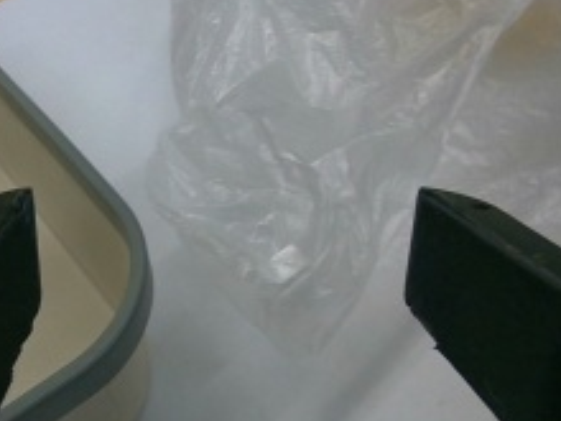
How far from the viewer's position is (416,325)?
9.42 inches

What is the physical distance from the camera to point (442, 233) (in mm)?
97

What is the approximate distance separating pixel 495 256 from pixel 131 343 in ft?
0.303

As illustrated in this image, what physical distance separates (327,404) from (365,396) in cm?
1.5

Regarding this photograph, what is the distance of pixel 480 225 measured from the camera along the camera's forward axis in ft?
0.298

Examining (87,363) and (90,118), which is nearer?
(87,363)

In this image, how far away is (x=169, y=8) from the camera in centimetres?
35.3

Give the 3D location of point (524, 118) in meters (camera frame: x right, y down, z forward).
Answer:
(0.123, -0.048, 0.310)

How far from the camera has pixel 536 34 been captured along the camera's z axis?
350mm

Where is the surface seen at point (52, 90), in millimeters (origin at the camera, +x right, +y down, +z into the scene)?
(-133, -70, 303)

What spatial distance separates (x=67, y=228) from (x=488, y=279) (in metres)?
0.177

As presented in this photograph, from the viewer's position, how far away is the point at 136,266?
0.145 meters

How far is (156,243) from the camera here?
0.250 metres

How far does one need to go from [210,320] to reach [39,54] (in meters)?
0.206

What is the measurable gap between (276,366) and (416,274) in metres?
0.132

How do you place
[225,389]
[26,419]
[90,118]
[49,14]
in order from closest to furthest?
1. [26,419]
2. [225,389]
3. [90,118]
4. [49,14]

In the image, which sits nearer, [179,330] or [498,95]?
[179,330]

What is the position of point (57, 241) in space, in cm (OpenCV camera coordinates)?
(-10.4, 1.5, 24.5)

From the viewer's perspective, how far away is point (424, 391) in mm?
224

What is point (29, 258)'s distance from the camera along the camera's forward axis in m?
0.088

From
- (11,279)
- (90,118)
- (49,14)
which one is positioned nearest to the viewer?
(11,279)

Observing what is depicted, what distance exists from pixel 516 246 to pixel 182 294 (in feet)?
0.565
